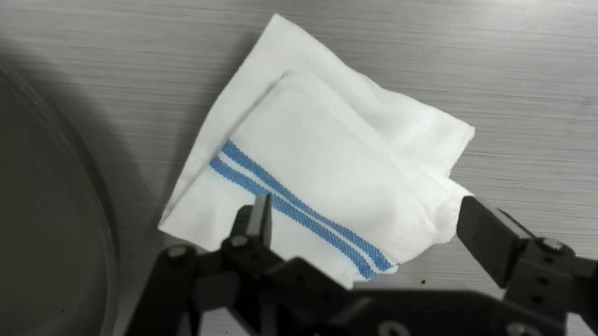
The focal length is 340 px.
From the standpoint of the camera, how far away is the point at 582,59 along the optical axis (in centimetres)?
21.5

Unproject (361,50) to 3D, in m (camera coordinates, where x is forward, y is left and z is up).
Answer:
(0.215, -0.039, 0.075)

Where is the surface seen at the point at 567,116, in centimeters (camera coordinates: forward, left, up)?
(22.7, -17.7, 3.5)

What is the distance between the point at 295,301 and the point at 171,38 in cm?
19.1

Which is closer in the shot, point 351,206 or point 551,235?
point 351,206

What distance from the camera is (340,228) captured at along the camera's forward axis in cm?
21.9

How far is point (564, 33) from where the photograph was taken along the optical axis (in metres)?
0.21

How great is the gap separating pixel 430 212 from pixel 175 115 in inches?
6.95

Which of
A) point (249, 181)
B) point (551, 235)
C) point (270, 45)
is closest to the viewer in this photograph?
point (270, 45)

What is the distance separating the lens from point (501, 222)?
0.13 meters

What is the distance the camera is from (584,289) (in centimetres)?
11.3

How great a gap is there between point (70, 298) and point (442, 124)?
300 mm

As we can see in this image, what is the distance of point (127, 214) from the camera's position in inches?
9.92

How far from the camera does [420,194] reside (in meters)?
0.21

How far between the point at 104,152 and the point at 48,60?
0.07 meters

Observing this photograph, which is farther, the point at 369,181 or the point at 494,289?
the point at 494,289

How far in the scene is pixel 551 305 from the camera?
83mm

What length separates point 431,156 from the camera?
21.1cm

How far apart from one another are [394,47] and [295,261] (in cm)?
16.6

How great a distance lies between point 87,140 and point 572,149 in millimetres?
331

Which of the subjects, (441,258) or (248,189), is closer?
(248,189)

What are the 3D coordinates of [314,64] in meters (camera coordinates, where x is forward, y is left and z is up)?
(0.197, -0.009, 0.061)

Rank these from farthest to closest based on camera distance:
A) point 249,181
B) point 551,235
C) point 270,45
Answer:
point 551,235
point 249,181
point 270,45
